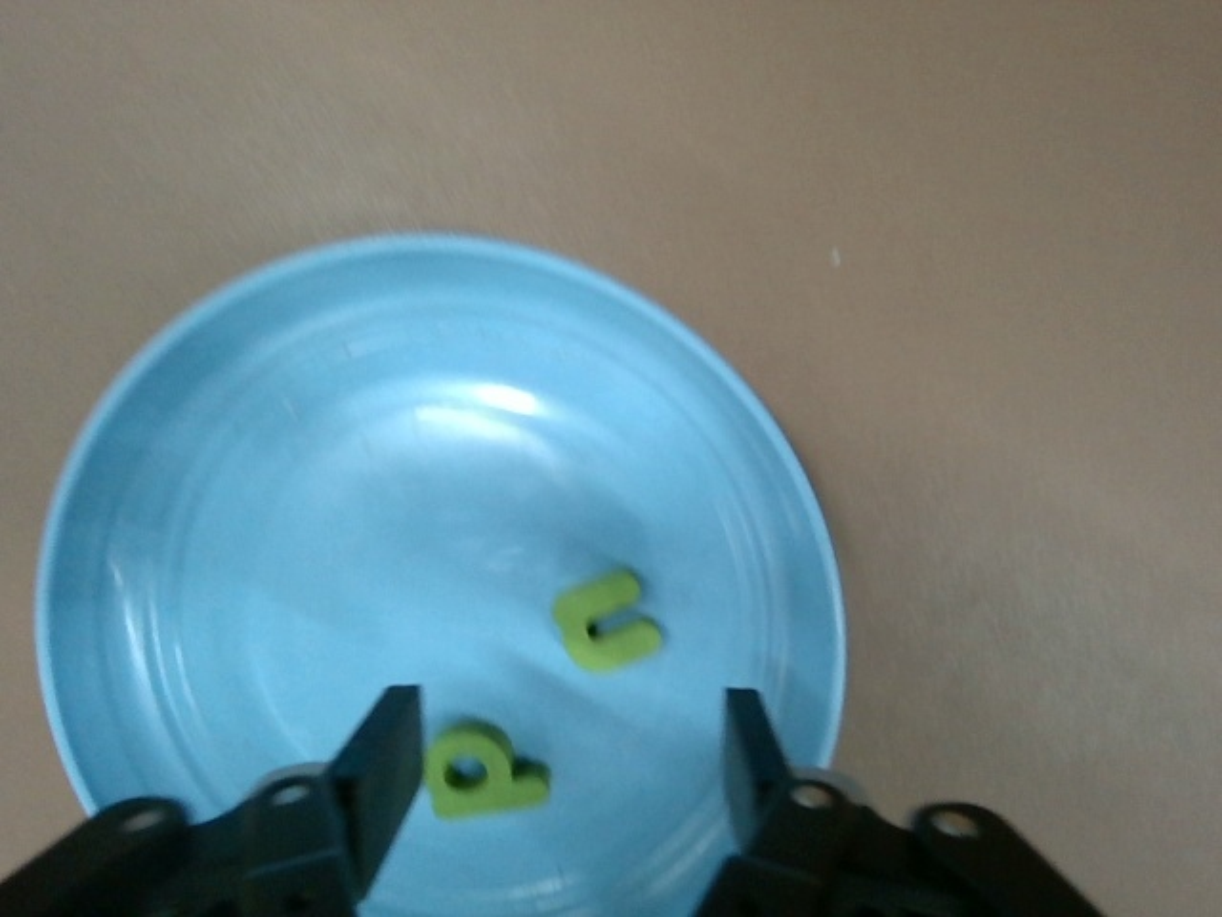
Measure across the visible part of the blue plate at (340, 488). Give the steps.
Physical size ≈ 19.3 cm
Edge pixels: (41, 575), (835, 575)
Size in the image = 835 - 41 = 794 px
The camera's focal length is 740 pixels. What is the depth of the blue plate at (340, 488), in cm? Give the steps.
Distance = focal length · physical size / size in the image = 740 · 19.3 / 794 = 18.0 cm
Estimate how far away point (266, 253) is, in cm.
19.7
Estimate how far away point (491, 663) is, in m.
0.201
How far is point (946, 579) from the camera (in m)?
0.200
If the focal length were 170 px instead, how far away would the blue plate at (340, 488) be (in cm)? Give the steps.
Distance = focal length · physical size / size in the image = 170 · 19.3 / 794 = 4.1 cm
